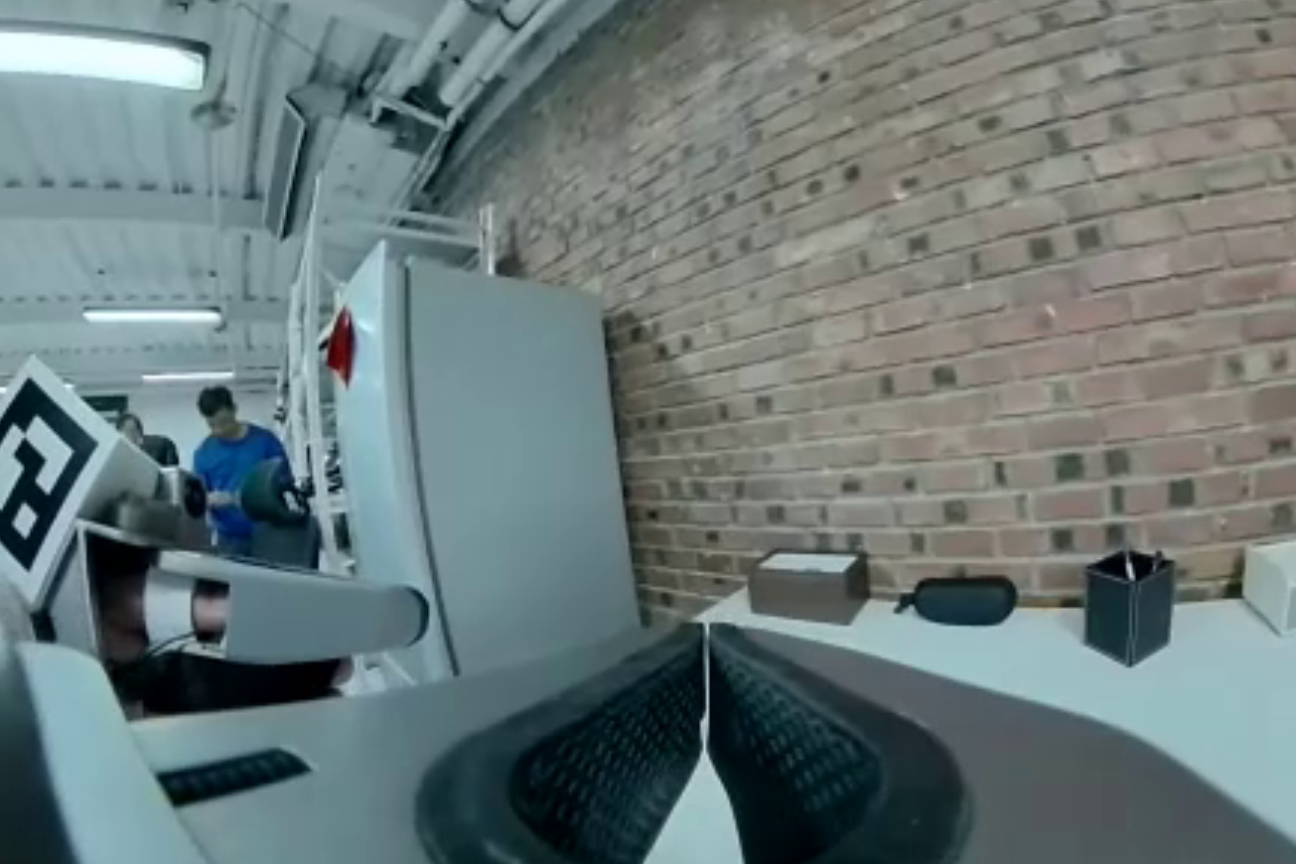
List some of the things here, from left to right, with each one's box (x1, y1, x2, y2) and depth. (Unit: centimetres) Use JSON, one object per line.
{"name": "white refrigerator", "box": [334, 241, 638, 682], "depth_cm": 82.4}
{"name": "brown tissue box", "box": [748, 551, 870, 626], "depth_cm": 76.9}

